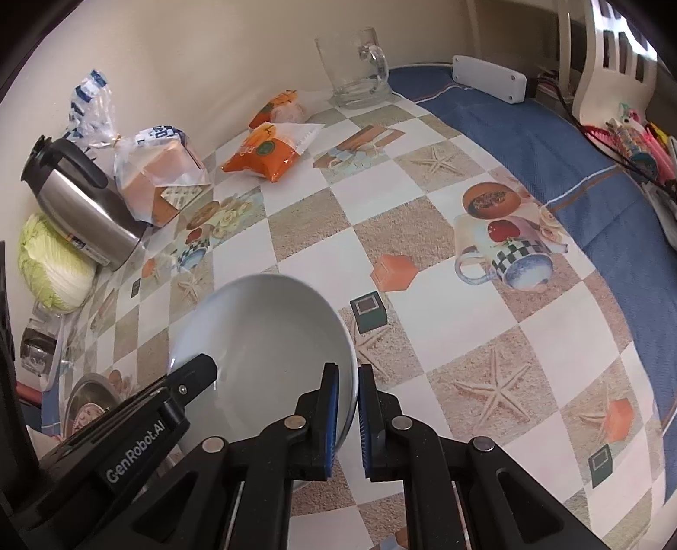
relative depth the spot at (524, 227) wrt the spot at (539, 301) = 2.8 cm
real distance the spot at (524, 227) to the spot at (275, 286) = 18.0 cm
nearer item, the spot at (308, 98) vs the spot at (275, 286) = The spot at (275, 286)
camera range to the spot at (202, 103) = 33.2 cm
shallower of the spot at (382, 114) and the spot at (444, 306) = The spot at (444, 306)
